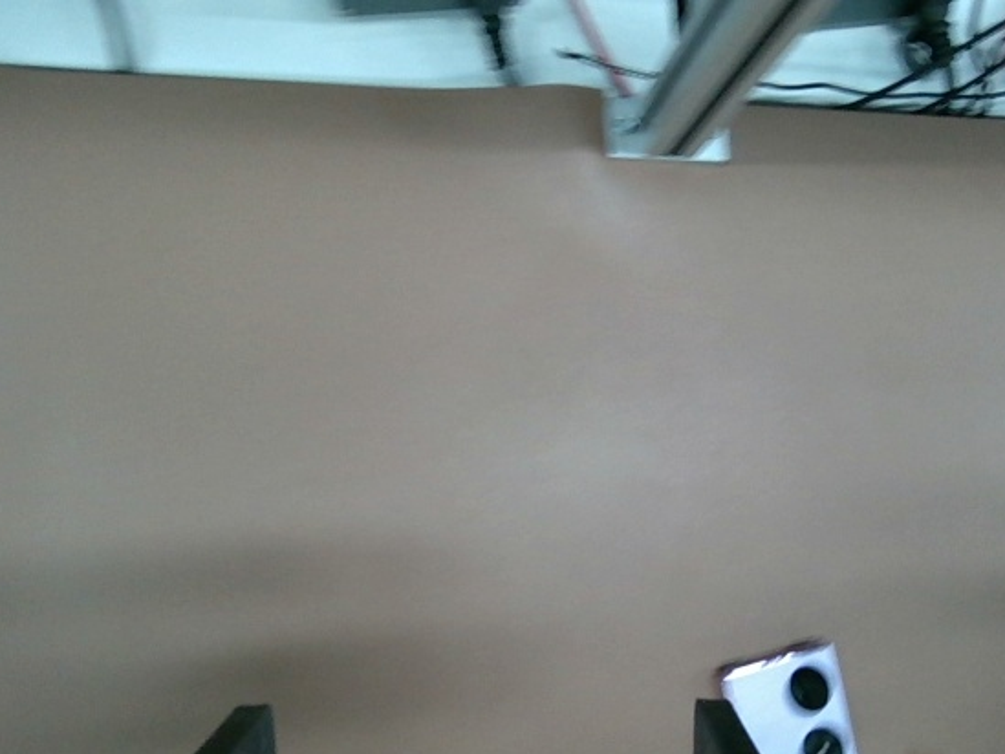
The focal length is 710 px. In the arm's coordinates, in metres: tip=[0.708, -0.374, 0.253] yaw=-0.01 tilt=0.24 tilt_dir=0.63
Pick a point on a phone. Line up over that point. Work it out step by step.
Phone: pixel (797, 710)
Where the gripper would land: (433, 574)
Offset right in the picture ≈ 0.227 m
Offset up in the picture ≈ -0.093 m
Picture right, in the arm's axes = (cos(yaw), sin(yaw)) = (cos(-0.01), sin(-0.01)) = (1.000, -0.010)
Picture up, in the arm's axes = (-sin(yaw), cos(yaw)) = (0.010, 1.000)
Move = offset right × picture right + offset up × picture up = 0.227 × (1.000, -0.010) + (-0.093) × (0.010, 1.000) = (0.226, -0.095) m
Goal = tip + move = (0.708, -0.374) + (0.226, -0.095) = (0.934, -0.469) m
Length of the move = √(0.226² + (-0.095)²) = 0.245 m
Lined up to begin with (within 0.02 m)? 0.245 ≥ 0.02, so no
